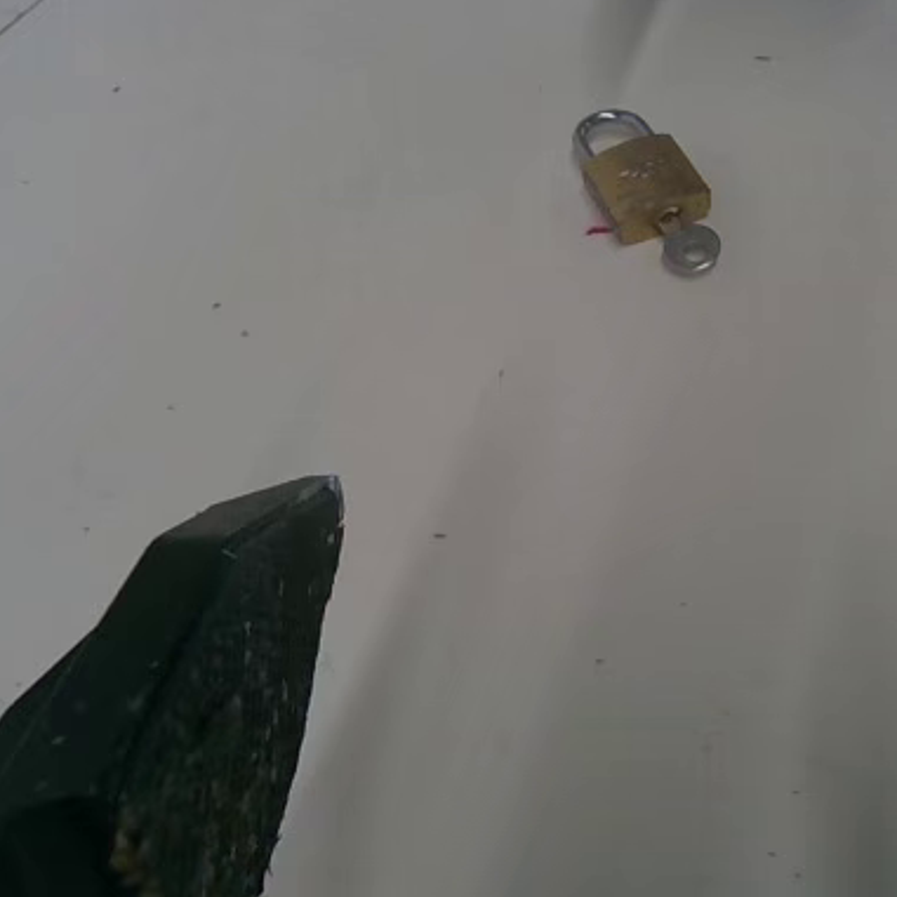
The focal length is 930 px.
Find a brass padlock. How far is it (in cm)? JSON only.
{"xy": [643, 184], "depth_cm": 20.8}
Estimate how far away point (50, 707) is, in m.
0.062
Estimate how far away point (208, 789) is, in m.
0.067
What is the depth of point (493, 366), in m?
0.194
